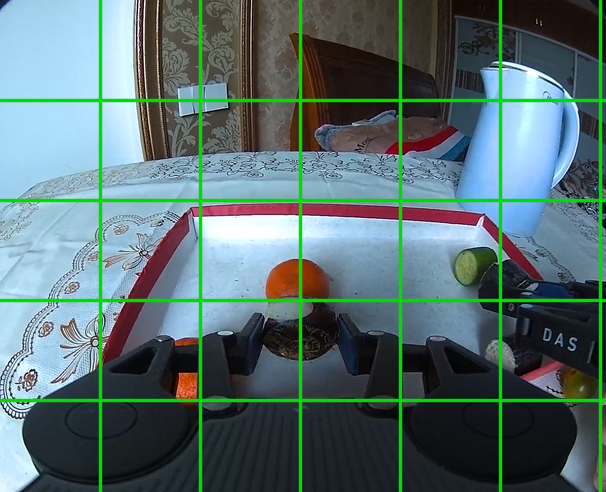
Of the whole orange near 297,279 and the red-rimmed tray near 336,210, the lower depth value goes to the whole orange.
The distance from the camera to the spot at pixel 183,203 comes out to 13.4 in.
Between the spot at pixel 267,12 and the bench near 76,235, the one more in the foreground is the bench near 76,235.
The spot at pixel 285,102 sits 41.9 in from the camera.
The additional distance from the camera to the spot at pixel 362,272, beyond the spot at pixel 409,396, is 3.7 in.
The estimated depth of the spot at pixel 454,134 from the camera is 58.7 in.
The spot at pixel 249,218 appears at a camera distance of 10.3 in.
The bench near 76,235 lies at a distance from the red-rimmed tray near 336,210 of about 12.5 in.
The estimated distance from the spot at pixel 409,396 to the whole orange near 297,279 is 4.0 in.
